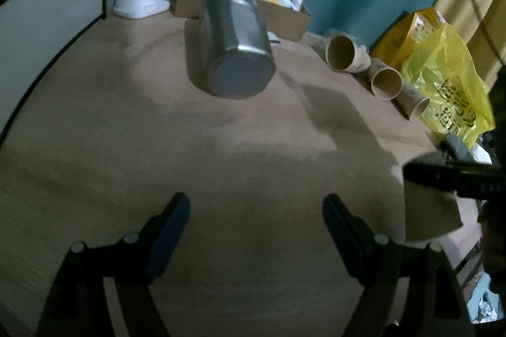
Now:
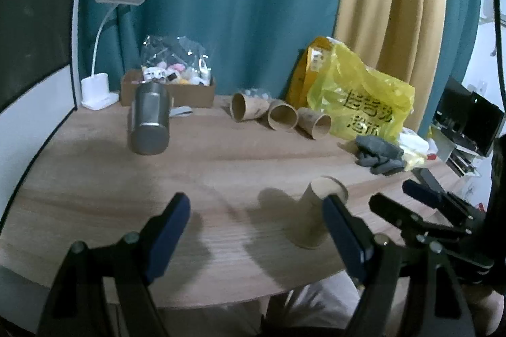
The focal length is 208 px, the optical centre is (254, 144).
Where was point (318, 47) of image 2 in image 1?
[423, 17]
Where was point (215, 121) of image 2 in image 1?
[309, 62]
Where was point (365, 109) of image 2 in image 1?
[454, 104]
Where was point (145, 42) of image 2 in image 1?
out of view
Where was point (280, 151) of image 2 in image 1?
[385, 127]
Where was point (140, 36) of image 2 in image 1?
out of view
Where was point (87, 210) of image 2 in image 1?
[116, 209]
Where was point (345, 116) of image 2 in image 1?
[436, 103]
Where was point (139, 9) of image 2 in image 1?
out of view
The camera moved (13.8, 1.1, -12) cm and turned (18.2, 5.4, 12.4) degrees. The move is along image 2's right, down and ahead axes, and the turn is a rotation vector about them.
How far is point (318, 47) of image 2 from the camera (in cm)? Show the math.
In image 1: (423, 17)
Lens distortion: too large to triangulate
Depth by eye: about 58.5 cm
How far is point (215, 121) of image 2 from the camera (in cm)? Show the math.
In image 1: (309, 62)
Lens distortion: too large to triangulate
Depth by eye: about 50.2 cm
